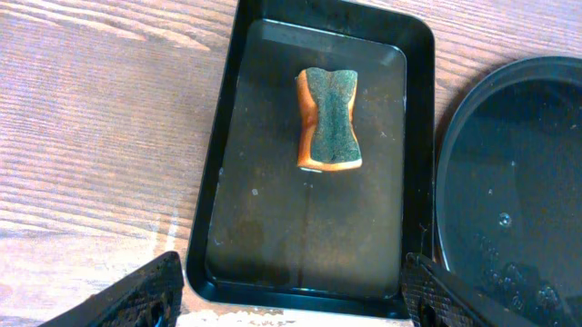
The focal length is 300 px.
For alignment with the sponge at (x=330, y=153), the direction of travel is right.
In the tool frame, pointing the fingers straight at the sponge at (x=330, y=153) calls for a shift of 3.1 cm right and 3.0 cm down.
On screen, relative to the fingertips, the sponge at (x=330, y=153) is higher.
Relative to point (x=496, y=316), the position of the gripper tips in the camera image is higher.
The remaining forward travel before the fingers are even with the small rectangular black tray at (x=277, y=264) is 11.5 cm.
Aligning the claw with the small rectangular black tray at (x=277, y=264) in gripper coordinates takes 1.3 cm left and 11.3 cm down.
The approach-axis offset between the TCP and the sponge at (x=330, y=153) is 15.8 cm.
